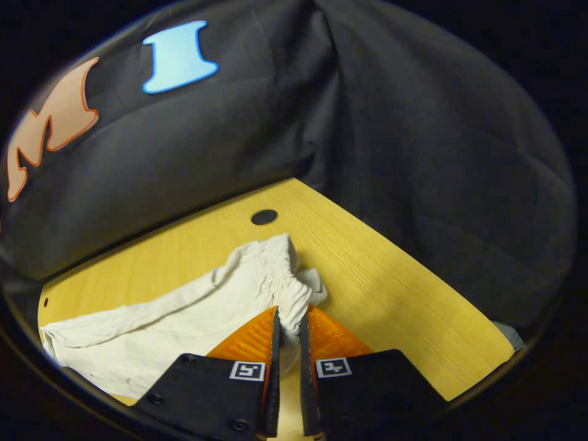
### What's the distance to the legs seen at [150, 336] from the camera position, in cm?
It's 14.7 centimetres away.

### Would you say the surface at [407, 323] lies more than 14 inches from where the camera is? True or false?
False.

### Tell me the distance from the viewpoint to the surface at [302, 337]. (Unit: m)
0.089 metres, roughly.

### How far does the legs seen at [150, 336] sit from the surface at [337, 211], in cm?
It's about 39.9 centimetres.

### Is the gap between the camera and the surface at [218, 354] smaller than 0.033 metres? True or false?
False.

